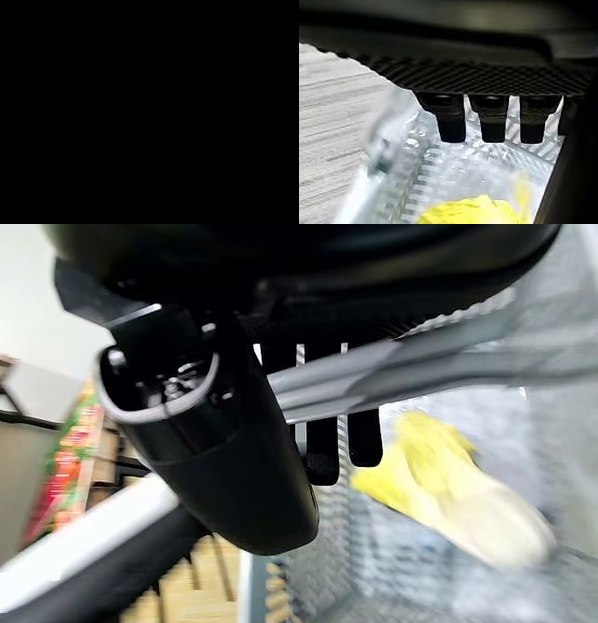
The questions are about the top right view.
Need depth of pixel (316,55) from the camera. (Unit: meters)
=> 1.228 m.
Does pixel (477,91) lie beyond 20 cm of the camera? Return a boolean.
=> False
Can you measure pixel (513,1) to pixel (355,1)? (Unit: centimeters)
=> 2.3 cm.
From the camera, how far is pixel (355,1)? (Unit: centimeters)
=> 5.6 cm.
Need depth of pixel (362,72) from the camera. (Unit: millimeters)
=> 1181 mm.
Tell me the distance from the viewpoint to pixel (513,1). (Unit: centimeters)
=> 5.0 cm.
